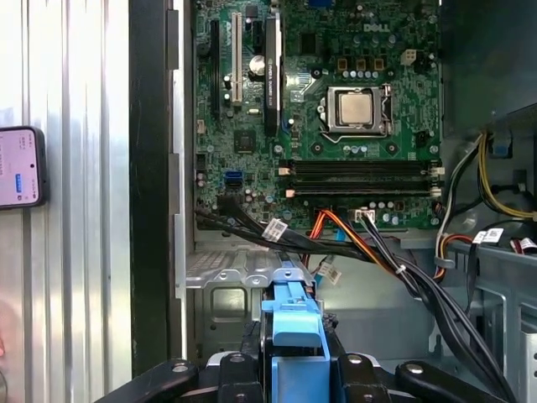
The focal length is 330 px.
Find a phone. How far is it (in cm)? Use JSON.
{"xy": [18, 165], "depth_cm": 32.2}
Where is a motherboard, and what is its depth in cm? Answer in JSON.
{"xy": [335, 110], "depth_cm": 32.7}
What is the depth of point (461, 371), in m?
0.31
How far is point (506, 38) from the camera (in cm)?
25.4
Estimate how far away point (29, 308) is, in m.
0.34
